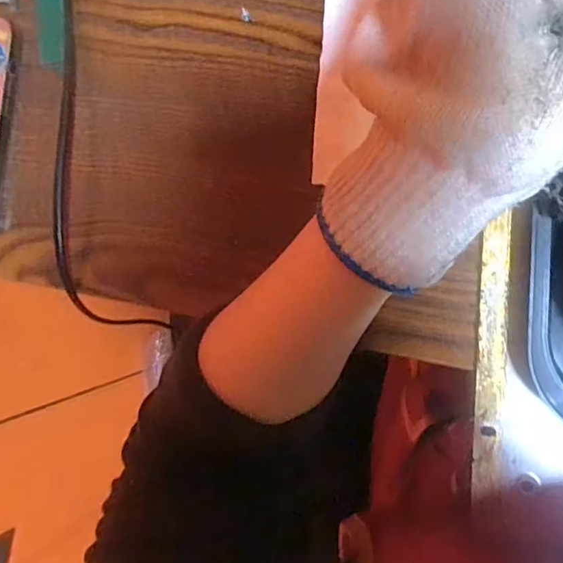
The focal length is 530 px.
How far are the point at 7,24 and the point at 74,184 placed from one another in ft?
0.373

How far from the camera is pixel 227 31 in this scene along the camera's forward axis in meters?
0.309

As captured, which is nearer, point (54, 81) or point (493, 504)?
point (493, 504)

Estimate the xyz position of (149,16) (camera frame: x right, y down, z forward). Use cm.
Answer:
(-8.1, -16.5, 32.4)

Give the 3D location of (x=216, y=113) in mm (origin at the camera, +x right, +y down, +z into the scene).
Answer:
(-38, -102, 318)

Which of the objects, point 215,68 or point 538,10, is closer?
point 538,10

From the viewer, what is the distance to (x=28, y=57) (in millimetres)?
351

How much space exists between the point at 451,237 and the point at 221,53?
0.708 ft

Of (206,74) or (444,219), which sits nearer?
(444,219)

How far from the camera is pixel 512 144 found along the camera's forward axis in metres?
0.125

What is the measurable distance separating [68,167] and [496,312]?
272 millimetres

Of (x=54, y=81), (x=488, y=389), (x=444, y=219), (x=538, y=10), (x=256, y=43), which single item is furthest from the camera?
(x=54, y=81)

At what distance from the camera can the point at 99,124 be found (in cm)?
34.2

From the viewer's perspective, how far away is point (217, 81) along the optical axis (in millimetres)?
315

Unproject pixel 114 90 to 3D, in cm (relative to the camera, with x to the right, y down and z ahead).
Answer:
(-10.2, -12.0, 33.7)

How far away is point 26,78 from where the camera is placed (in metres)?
0.351

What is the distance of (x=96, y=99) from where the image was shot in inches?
13.43

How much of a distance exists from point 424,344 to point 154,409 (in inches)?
5.51

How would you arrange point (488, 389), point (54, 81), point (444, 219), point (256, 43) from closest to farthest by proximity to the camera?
point (444, 219)
point (488, 389)
point (256, 43)
point (54, 81)

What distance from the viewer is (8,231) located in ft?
1.241

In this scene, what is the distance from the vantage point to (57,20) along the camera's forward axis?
34.2 centimetres

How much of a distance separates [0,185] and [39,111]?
5.4 centimetres

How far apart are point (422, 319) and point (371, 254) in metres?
0.127
